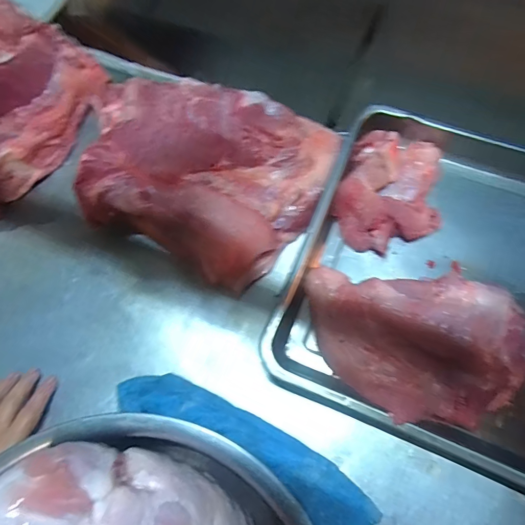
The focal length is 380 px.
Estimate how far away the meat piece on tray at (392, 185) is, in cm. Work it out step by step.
Opposite edges: (383, 130), (383, 255)
Real span ≈ 16.7 cm
Span in pixels = 255 - 130 = 125 px
Distance from the camera = focal length × real span / span in pixels = 380 × 16.7 / 125 = 50.8 cm
